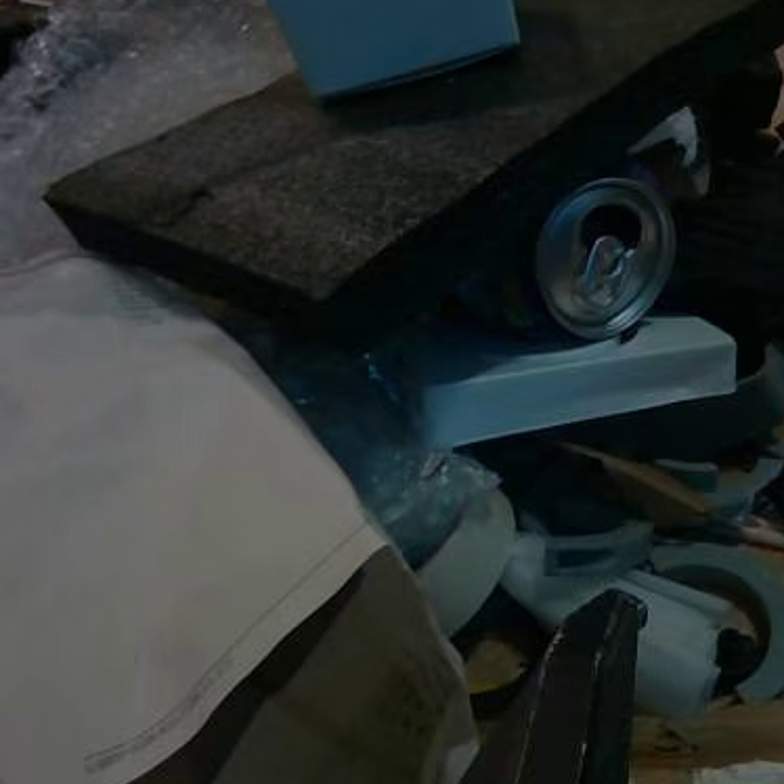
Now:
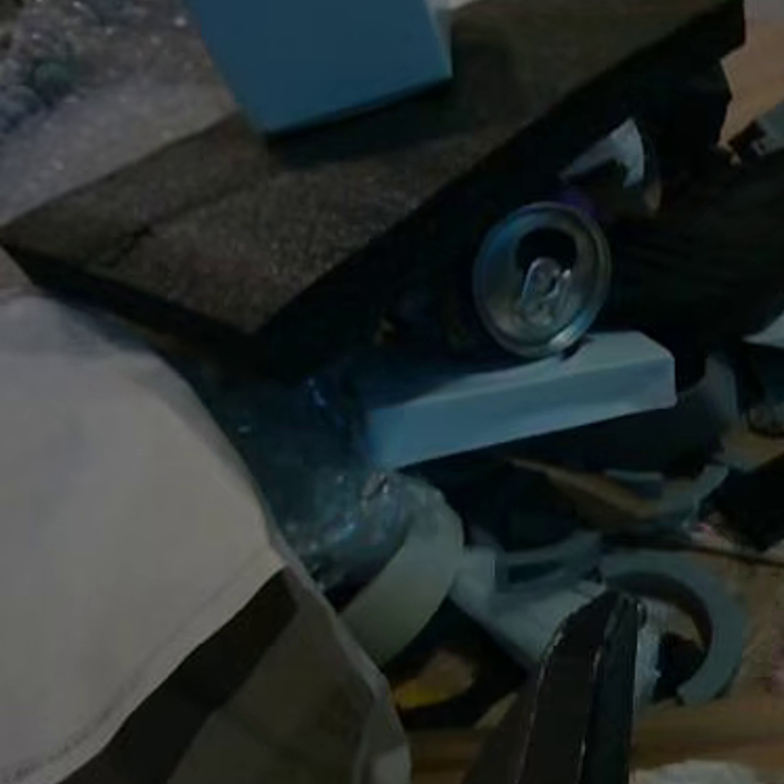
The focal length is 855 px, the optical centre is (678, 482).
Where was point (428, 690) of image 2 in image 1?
[477, 679]
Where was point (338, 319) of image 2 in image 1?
[406, 290]
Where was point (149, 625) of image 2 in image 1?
[232, 606]
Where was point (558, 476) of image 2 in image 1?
[612, 464]
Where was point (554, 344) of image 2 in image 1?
[613, 326]
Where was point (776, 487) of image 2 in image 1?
out of view
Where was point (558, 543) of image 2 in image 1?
[613, 532]
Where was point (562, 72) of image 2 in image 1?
[632, 43]
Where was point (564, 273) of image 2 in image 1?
[628, 252]
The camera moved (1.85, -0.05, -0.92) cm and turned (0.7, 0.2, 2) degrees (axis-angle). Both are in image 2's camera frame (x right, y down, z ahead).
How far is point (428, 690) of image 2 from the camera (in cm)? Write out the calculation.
Same point in image 1: (477, 679)
Lens distortion: small
Without the rotation = (477, 679) rotated by (-0.7, -0.2, -2) degrees = (480, 697)
Shift in x = 480 - 428 = 52 px
Pixels from centre = 480 - 678 = -198 px
Depth = (focal length * move right - pixels from centre * move ahead) / shift = (855 * 1.85 - (-198) * (-0.92)) / 52 = (1581.75 - 182.16) / 52 = 1399.59 / 52 = 26.9 cm
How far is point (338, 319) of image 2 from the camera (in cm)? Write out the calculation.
Same point in image 1: (406, 290)
Lens distortion: small
Without the rotation = (406, 290) rotated by (-0.7, -0.2, -2) degrees = (397, 310)
Shift in x = 397 - 338 = 59 px
Pixels from centre = 397 - 678 = -281 px
Depth = (focal length * move right - pixels from centre * move ahead) / shift = (855 * 1.85 - (-281) * (-0.92)) / 59 = (1581.75 - 258.52) / 59 = 1323.23 / 59 = 22.4 cm
